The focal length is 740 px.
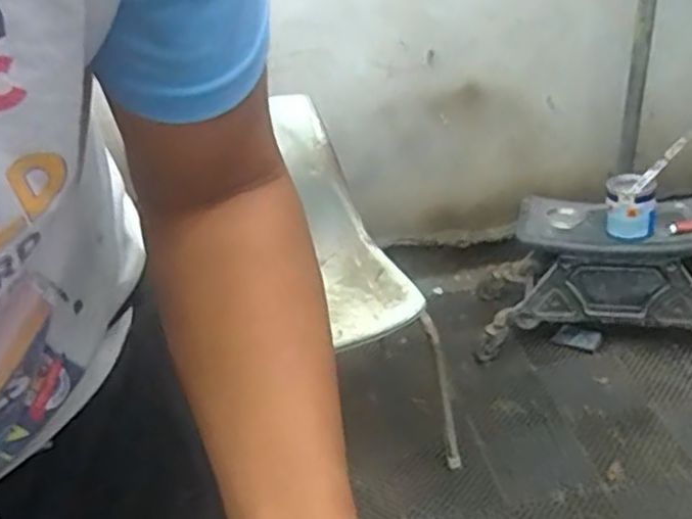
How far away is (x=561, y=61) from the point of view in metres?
2.155

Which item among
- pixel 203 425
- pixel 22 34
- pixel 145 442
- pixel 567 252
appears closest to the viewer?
pixel 22 34

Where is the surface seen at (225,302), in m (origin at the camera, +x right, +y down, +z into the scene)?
(-0.062, 0.022, 0.383)

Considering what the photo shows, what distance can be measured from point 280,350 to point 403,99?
1948mm

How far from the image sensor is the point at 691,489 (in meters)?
1.463

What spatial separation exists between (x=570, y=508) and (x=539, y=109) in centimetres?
123.3

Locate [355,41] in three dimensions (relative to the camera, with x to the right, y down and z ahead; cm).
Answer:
(2.7, -64.0, 217.9)

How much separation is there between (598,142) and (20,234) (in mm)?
2184

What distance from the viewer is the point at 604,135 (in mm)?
2236

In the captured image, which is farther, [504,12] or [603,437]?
[504,12]

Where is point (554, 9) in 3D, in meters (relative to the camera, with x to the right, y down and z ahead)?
(0.585, -0.701, 2.090)

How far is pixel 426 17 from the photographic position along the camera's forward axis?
212.9cm

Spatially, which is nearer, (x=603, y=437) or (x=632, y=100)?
(x=603, y=437)

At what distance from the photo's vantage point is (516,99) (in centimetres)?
223.5

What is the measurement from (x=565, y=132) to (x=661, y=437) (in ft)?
3.337

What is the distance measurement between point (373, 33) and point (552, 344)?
40.15 inches

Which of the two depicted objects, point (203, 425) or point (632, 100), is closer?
point (203, 425)

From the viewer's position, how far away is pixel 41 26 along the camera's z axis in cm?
25.3

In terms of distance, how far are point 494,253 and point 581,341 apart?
674 millimetres

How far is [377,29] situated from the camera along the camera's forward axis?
2.158 metres

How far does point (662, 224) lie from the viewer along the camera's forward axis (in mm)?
1702

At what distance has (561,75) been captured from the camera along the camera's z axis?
217.5 cm

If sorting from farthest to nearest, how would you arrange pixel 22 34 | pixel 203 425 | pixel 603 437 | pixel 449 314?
1. pixel 449 314
2. pixel 603 437
3. pixel 203 425
4. pixel 22 34
